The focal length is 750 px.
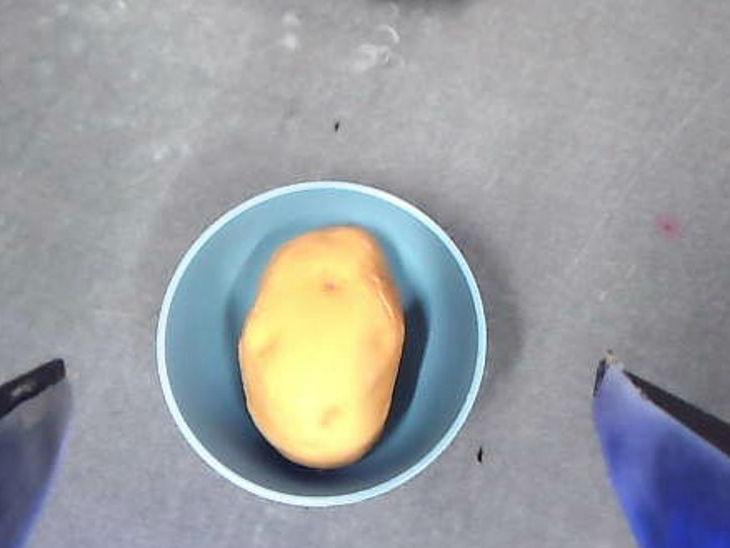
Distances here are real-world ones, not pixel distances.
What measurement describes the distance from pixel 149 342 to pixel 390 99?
15.8 centimetres

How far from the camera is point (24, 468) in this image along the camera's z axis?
0.092m

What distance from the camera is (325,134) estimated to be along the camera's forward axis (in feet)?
1.149

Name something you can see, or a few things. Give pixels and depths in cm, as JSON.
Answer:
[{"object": "tan-orange potato", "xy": [324, 345], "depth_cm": 26.5}, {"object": "blue bowl", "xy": [195, 338], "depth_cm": 27.7}]

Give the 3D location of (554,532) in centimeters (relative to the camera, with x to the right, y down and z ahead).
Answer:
(7.3, 10.0, 30.0)

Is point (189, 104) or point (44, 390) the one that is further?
point (189, 104)

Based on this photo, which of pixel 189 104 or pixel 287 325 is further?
pixel 189 104

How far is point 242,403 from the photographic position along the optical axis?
0.291 m

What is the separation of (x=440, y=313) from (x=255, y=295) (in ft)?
0.243

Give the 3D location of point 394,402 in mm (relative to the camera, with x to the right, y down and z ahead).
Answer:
(12, 52, 309)

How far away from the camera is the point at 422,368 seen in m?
0.307

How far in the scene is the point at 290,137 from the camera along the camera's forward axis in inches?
13.79

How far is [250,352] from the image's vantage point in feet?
0.883

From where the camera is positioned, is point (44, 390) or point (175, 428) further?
point (175, 428)

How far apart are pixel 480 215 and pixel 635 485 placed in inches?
9.62

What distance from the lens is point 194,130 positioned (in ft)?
1.155

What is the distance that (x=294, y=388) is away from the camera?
0.261m

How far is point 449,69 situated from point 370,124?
1.84 inches
